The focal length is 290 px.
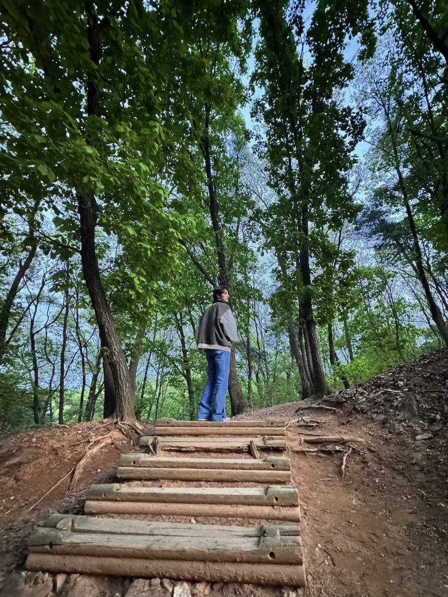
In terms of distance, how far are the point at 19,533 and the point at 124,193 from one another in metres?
4.71

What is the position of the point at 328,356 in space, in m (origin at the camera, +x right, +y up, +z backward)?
(9.98, -5.55, -27.38)

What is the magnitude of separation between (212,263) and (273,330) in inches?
138

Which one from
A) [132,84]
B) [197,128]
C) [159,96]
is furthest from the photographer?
[197,128]

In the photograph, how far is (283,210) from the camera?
285 inches

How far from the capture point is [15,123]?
132 inches

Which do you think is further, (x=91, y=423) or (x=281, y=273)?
(x=281, y=273)

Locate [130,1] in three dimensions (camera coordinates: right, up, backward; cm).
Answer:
(-131, 414, -398)

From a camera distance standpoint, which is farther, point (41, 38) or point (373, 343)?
point (373, 343)

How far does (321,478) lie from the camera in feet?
11.5

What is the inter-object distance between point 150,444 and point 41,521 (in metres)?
1.34

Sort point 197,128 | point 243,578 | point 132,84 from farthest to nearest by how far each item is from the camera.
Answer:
1. point 197,128
2. point 132,84
3. point 243,578

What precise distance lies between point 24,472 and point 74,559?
2.56m

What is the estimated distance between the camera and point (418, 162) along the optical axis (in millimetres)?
10547

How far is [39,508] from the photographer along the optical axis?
3449mm

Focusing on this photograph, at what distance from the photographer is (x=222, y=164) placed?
1043cm

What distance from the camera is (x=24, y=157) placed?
3387mm

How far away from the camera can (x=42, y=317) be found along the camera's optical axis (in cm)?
1853

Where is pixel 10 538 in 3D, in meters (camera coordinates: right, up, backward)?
(-2.17, -2.44, -2.91)

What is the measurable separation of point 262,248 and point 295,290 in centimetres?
154

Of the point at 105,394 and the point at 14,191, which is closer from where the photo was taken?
the point at 14,191

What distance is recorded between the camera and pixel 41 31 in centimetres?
363

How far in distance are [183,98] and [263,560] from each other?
816 centimetres
